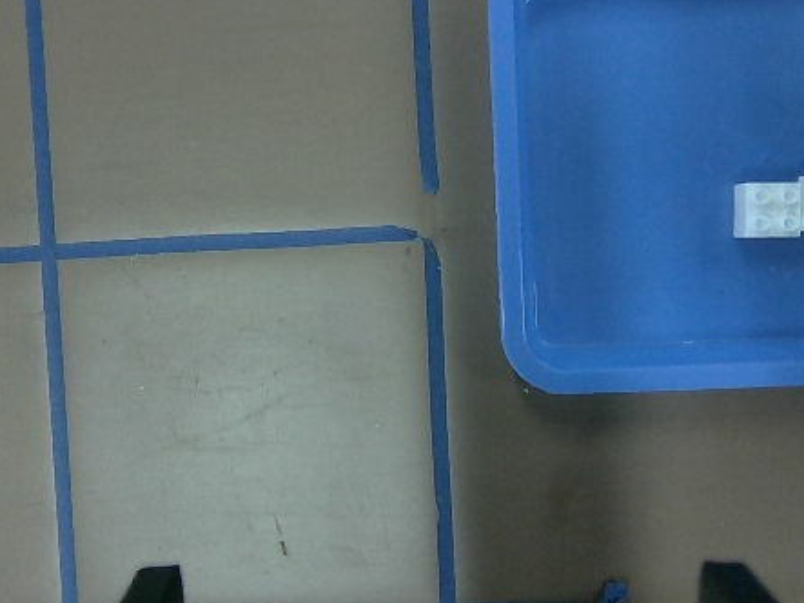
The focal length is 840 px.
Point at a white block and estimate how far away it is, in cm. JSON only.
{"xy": [764, 204], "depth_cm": 49.3}
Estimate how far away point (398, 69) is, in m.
0.522
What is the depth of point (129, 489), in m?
0.537
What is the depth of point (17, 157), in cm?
53.3
